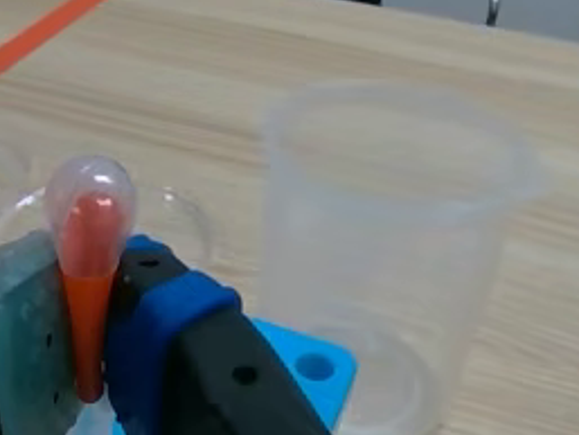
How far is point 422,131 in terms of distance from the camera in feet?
0.941

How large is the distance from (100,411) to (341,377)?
0.090m

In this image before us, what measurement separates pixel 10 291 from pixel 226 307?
0.025m

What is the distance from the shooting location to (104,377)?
11.8 cm

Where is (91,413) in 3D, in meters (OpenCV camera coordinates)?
(-0.028, 0.028, 0.122)

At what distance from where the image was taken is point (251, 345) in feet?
0.309

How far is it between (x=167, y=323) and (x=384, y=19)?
0.516 m

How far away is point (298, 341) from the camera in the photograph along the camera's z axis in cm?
21.1

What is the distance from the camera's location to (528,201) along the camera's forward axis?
421mm

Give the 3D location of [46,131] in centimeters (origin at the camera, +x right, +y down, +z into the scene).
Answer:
(-11.9, -4.2, 42.4)

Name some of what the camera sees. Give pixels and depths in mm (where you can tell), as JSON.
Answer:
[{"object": "blue test-tube rack", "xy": [307, 379]}, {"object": "dropper", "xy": [91, 203], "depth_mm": 106}]

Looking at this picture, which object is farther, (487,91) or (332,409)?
(487,91)

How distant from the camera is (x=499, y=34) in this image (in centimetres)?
58.5

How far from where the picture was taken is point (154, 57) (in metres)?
0.507

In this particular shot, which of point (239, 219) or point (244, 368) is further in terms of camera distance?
point (239, 219)

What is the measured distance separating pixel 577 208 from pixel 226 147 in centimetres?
16.4

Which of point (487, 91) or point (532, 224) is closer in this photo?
point (532, 224)

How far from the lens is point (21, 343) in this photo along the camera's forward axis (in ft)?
0.331
